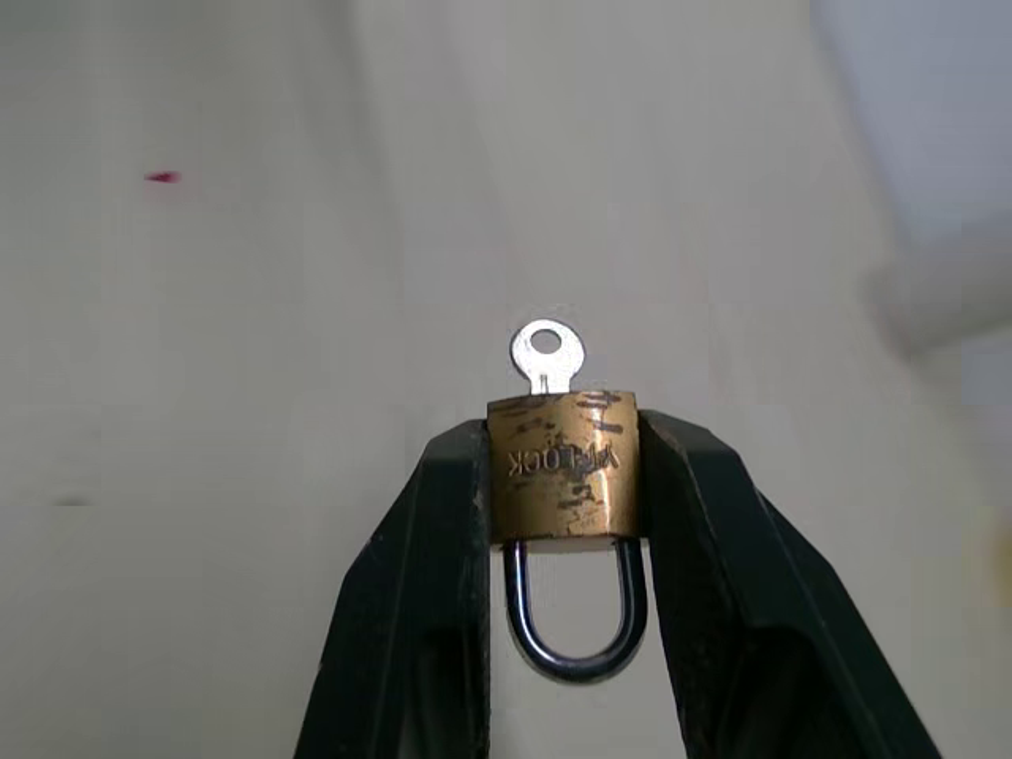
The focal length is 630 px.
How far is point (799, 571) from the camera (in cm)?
6.3
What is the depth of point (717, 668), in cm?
6.4
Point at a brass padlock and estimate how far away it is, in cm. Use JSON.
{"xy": [563, 468], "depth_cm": 8.7}
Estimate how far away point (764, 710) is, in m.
0.062
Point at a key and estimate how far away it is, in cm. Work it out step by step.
Pixel: (543, 356)
Edge pixels: (511, 357), (584, 357)
Apparent size = 584 - 511 = 73 px
Actual size ~ 1.2 cm
Distance = focal length * actual size / apparent size = 630 * 1.2 / 73 = 10.4 cm
